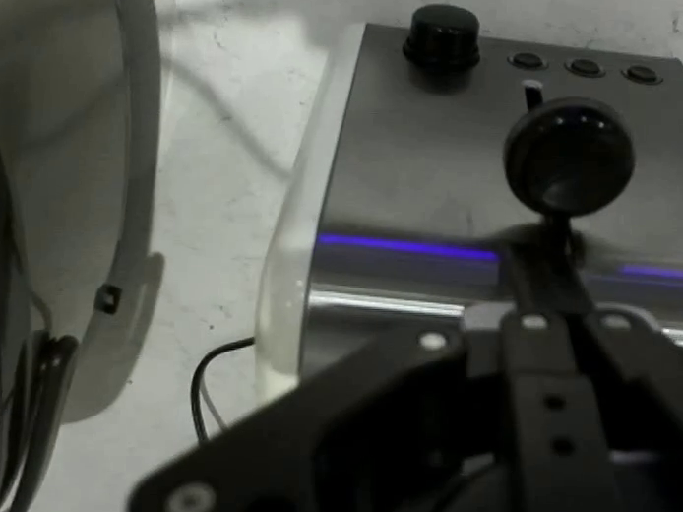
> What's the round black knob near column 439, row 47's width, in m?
I'd say 0.026 m.
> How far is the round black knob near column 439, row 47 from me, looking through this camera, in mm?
Around 262 mm.
